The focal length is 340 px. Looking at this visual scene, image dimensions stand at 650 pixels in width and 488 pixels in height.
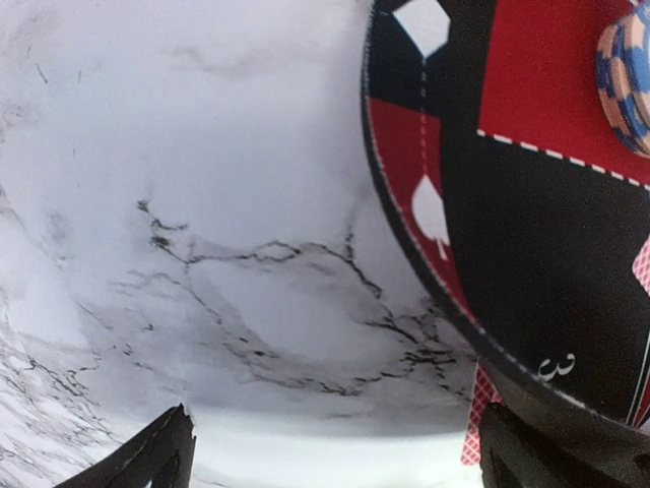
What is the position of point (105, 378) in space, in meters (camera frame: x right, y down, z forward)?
(-0.078, 0.044, 0.095)

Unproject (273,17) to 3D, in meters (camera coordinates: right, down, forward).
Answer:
(-0.013, -0.052, 0.064)

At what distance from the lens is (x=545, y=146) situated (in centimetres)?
6.8

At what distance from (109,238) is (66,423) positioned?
9.8cm

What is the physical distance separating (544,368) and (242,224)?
95mm

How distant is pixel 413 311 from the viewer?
0.273 ft

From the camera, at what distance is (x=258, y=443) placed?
99mm

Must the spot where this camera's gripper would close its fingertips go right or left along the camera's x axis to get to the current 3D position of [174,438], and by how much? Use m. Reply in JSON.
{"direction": "left", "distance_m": 0.046}

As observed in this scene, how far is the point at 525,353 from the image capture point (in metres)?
0.082

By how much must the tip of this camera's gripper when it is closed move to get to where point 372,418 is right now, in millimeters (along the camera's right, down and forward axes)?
(11, -3, 1)

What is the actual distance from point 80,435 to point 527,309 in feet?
0.573

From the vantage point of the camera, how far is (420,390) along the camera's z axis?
9.1 cm

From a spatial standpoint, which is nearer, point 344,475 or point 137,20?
point 137,20

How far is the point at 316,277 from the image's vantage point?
8.1cm

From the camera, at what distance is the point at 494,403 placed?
0.087m

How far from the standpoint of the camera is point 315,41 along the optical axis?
0.066m

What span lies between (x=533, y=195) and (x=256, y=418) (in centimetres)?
9.9

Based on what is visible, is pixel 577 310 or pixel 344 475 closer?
pixel 577 310

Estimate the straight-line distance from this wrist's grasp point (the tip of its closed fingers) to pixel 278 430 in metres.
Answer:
0.018

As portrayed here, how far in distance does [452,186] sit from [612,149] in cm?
5.0

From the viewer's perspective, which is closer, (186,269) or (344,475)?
(186,269)

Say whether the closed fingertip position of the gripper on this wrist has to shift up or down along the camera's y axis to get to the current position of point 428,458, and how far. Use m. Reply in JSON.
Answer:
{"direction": "down", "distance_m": 0.017}

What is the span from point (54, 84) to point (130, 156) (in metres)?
0.037

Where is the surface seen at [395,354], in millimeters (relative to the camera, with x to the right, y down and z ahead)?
(17, 27, 87)

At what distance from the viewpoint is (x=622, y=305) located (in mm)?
79
